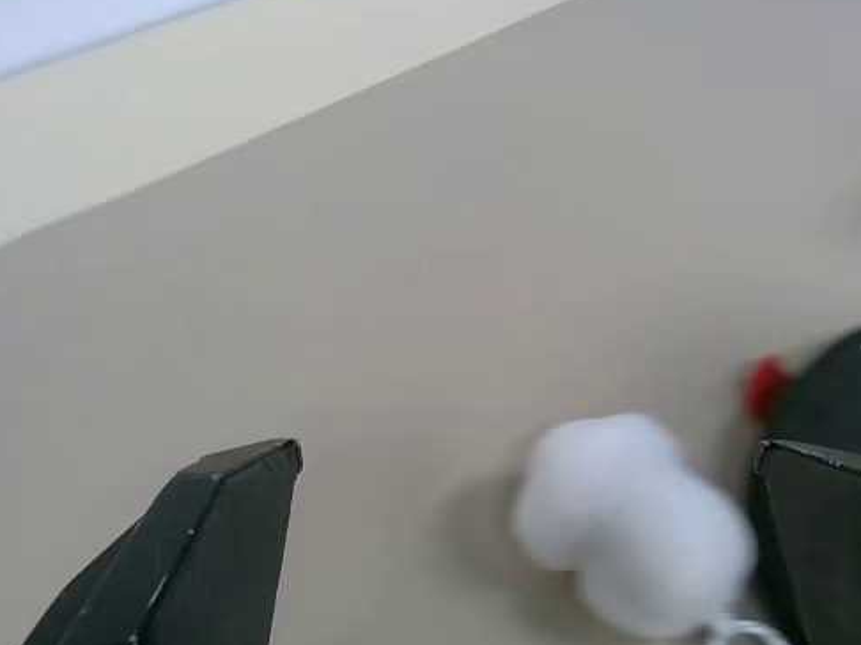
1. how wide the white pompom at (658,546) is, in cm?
Approx. 4.5 centimeters.
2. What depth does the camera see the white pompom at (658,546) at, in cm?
Approx. 19.4 centimeters.
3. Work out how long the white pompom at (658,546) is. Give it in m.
Approx. 0.071 meters.
